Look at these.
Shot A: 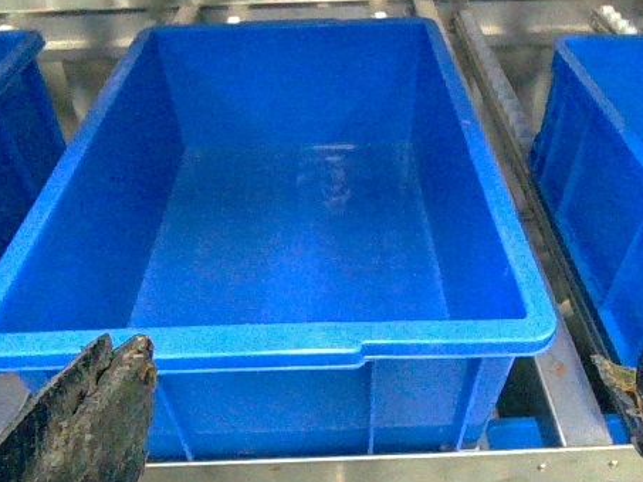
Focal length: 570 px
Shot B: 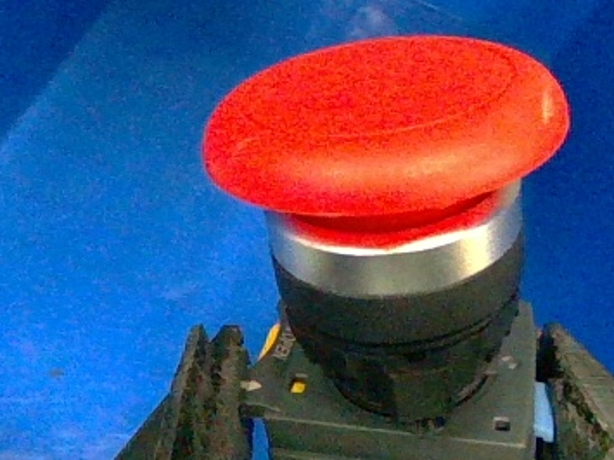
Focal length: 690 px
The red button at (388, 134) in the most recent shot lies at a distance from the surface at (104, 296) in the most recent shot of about 29.4 centimeters.
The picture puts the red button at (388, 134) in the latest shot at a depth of 6.5 centimeters.
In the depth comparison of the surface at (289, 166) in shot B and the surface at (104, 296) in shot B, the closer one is the surface at (289, 166) in shot B.
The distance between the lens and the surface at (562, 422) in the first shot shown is 40.7 centimeters.
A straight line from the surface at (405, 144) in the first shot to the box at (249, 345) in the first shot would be 51.2 centimeters long.
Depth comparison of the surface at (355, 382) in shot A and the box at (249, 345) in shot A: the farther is the surface at (355, 382) in shot A.
